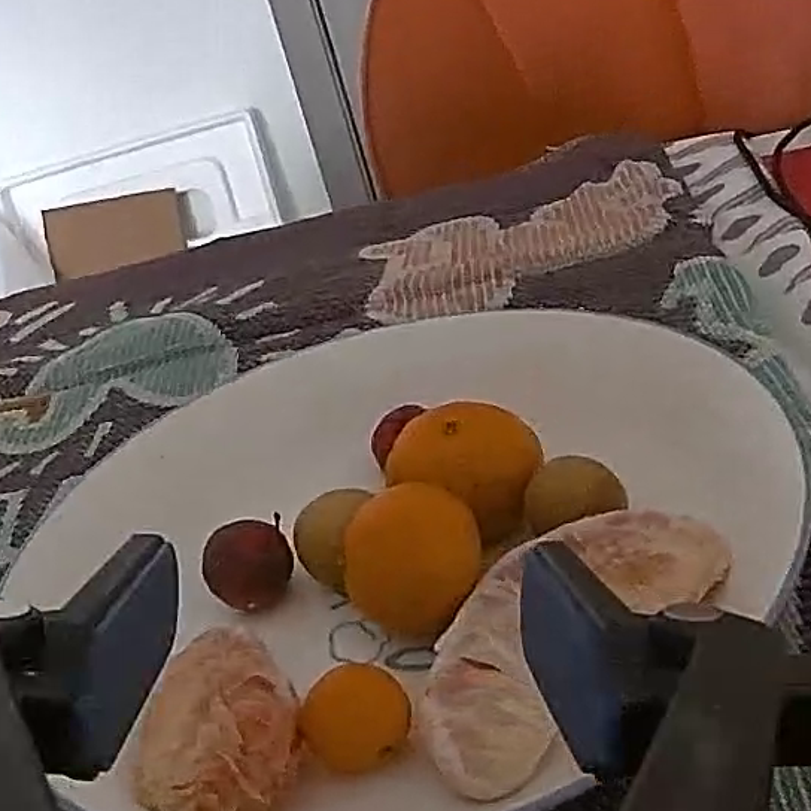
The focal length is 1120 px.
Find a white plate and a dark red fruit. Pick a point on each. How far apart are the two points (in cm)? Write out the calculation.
White plate: pixel (696, 398), depth ~ 28.1 cm
Dark red fruit: pixel (245, 561), depth ~ 29.0 cm
Difference in the image plane ~ 12.6 cm
Depth difference = 29.0 - 28.1 = 0.9 cm
Distance = sqrt(difference in the image plane**2 + depth difference**2) = sqrt(12.6**2 + 0.9**2) = 12.6 cm
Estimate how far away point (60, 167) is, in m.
1.850
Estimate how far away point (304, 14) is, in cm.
171.6
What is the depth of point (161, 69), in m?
1.775
